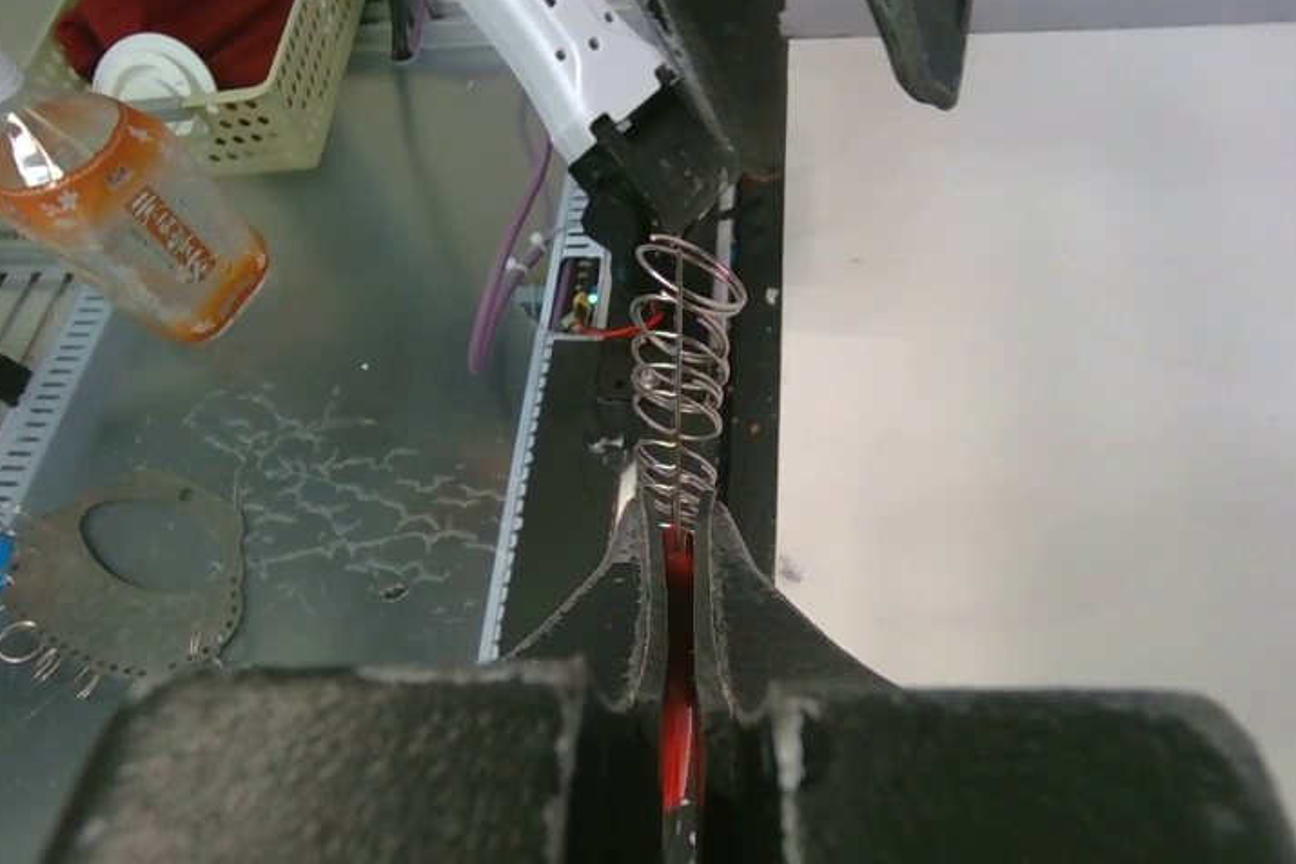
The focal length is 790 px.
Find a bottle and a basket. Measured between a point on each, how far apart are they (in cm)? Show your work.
Bottle: at (98, 184), depth ≈ 44.0 cm
Basket: at (258, 124), depth ≈ 58.4 cm
Offset in the image plane ≈ 9.1 cm
Depth offset = 58.4 − 44.0 = 14.4 cm
Straight-line distance = √(offset in the image plane² + depth offset²) = √(9.1² + 14.4²) = 17.0 cm
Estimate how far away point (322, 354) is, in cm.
54.2
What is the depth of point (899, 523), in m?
0.455
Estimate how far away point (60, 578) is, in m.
0.481
